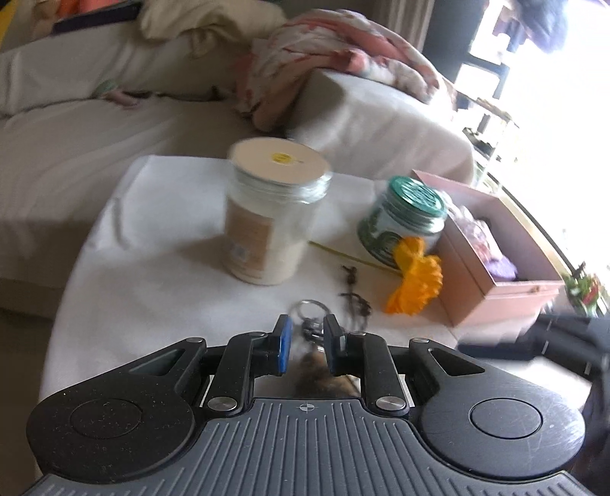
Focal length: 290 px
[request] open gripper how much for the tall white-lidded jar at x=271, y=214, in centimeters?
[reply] 6.6cm.
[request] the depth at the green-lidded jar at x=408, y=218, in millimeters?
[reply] 251mm.
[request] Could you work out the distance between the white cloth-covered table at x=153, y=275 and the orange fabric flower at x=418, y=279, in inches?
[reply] 9.0in.
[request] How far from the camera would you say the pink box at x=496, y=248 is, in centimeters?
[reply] 31.2cm.
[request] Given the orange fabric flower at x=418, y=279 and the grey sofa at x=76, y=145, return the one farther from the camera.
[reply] The grey sofa.
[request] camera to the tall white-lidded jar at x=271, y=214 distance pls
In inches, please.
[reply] 7.5in.
